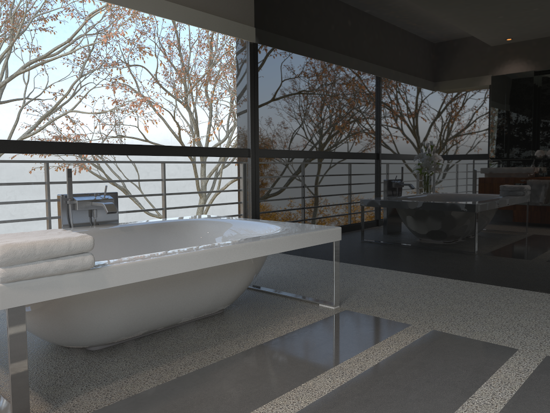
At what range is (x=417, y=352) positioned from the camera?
88.3 inches

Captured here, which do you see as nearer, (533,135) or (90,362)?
(90,362)

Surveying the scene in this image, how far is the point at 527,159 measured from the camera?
130 inches

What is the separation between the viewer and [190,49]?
61.8 feet

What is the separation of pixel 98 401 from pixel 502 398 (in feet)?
4.99

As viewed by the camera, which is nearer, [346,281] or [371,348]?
[371,348]

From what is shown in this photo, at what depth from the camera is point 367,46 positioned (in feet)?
13.4

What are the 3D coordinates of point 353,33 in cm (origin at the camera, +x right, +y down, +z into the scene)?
(69, -147, 417)

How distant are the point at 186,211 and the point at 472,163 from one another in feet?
12.0

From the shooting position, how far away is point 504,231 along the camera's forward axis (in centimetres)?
343

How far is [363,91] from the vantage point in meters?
4.14

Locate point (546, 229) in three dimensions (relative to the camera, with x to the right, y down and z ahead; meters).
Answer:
(1.85, 0.19, 3.25)

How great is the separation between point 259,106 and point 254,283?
2.12m

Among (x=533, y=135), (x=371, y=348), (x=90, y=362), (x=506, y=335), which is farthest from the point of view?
(x=533, y=135)

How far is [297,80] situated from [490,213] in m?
2.17

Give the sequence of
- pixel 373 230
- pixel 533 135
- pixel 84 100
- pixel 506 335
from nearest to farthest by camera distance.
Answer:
pixel 506 335 < pixel 533 135 < pixel 373 230 < pixel 84 100

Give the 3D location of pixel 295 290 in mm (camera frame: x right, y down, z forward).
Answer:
(148, 633, 3416)

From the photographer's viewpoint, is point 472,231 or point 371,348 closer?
point 371,348

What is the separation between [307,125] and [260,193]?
3.05 ft

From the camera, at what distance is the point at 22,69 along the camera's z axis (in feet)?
47.6

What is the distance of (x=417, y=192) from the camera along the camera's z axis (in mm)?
3861

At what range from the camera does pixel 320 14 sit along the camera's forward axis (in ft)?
14.4

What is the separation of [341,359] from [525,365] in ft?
2.61
